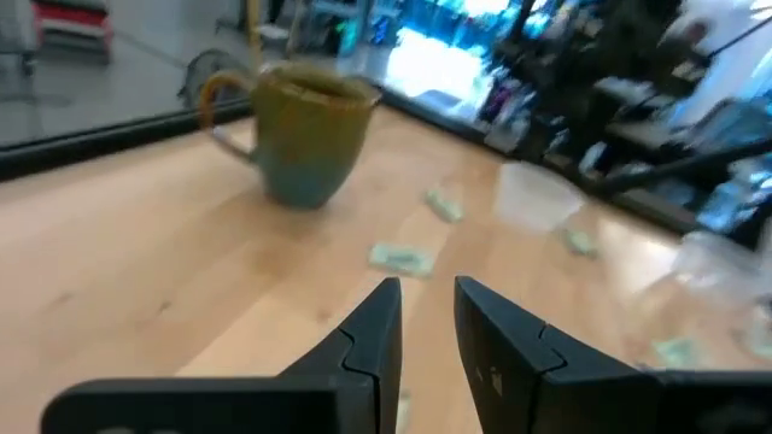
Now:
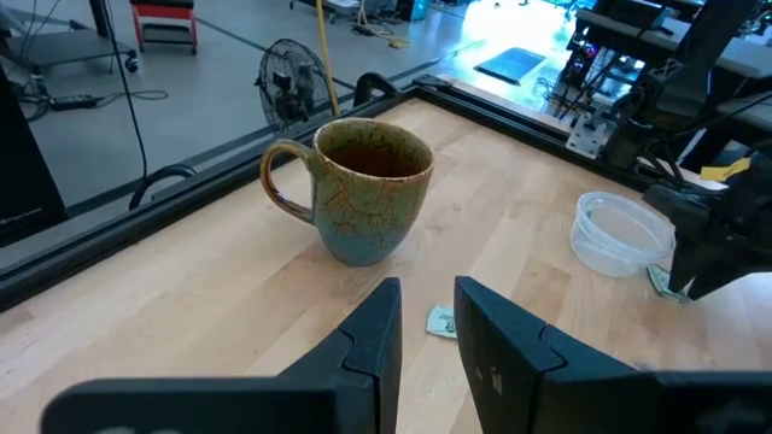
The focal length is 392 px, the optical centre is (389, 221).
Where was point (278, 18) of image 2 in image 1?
[201, 40]
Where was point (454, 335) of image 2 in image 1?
[395, 266]
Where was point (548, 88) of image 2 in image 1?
hidden
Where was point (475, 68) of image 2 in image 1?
hidden
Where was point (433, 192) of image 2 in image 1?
[369, 161]
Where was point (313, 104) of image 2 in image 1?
hidden
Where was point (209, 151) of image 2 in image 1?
hidden
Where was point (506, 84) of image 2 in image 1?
hidden
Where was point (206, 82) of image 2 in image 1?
[119, 94]
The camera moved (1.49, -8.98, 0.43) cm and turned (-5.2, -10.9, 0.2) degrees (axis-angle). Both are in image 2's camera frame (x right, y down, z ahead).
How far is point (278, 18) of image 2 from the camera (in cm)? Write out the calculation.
Same point in image 1: (201, 40)
Lens distortion: small
With the camera's turn undone = (201, 40) rotated by (5.2, 10.9, -0.2) degrees = (279, 10)
Disparity in y = 10 − 18 = -8 px, too small to triangulate
Estimated depth ≈ 412.9 cm
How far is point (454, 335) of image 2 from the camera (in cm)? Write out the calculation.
Same point in image 1: (395, 266)
Lens distortion: small
With the camera's turn undone = (395, 266) rotated by (5.2, 10.9, -0.2) degrees = (471, 231)
Disparity in y = 231 − 335 = -104 px
Pixels from centre = 231 − 221 = 10 px
Depth = (focal length × move down − pixels from centre × move ahead) ÷ disparity = (392 × (-8.98) − 10 × 0.43) ÷ (-104) = (-3520.16 − 4.3) ÷ (-104) = -3524.46 ÷ (-104) = 33.9 cm
